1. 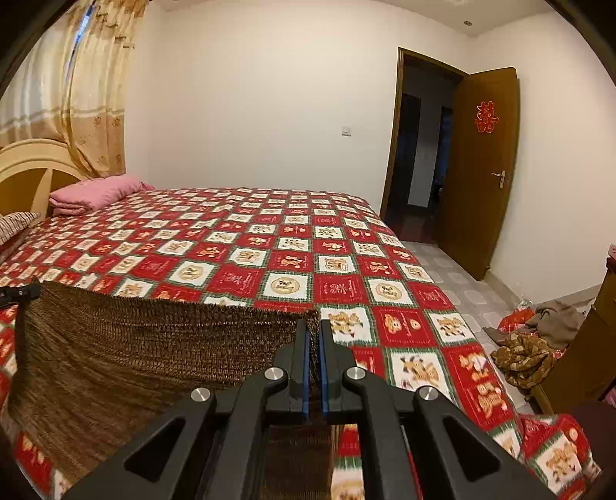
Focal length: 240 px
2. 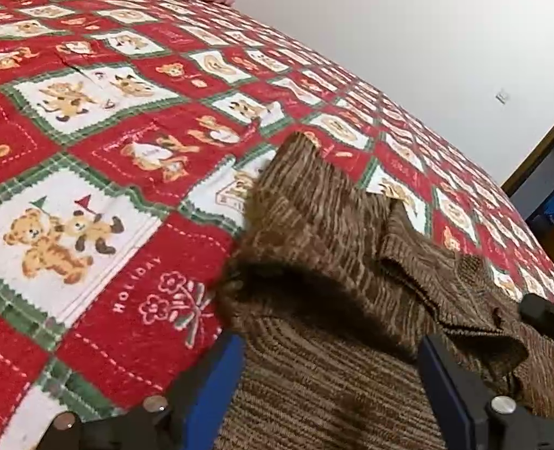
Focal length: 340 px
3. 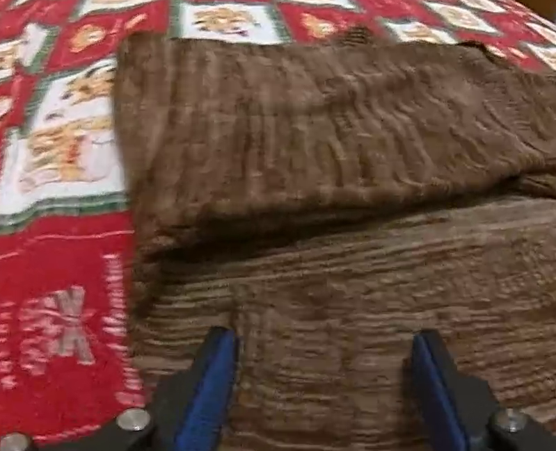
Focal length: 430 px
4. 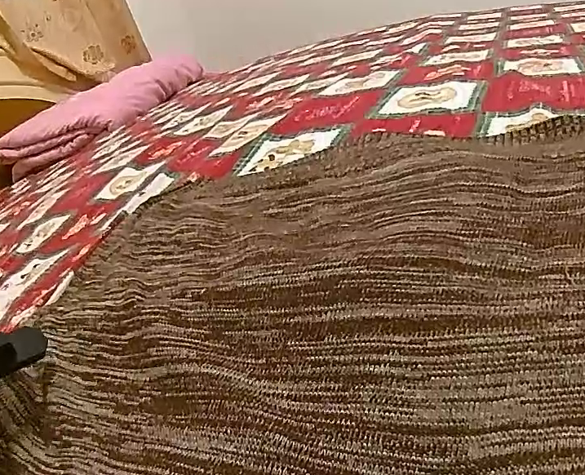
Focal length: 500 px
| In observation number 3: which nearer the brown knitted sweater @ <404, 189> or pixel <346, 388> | pixel <346, 388> |
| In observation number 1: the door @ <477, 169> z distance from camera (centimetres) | 164.8 |
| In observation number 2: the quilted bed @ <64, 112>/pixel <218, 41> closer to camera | quilted bed @ <64, 112> |
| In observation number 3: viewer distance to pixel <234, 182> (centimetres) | 16.4 |
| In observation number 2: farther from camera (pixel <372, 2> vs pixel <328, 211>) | pixel <372, 2> |
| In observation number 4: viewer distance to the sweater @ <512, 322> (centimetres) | 13.2 |
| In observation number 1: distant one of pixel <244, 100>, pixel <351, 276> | pixel <244, 100> |
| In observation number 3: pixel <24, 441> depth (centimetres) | 6.4 |
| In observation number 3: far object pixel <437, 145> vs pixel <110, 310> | pixel <437, 145> |
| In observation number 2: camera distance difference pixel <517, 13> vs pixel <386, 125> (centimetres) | 72.6 |
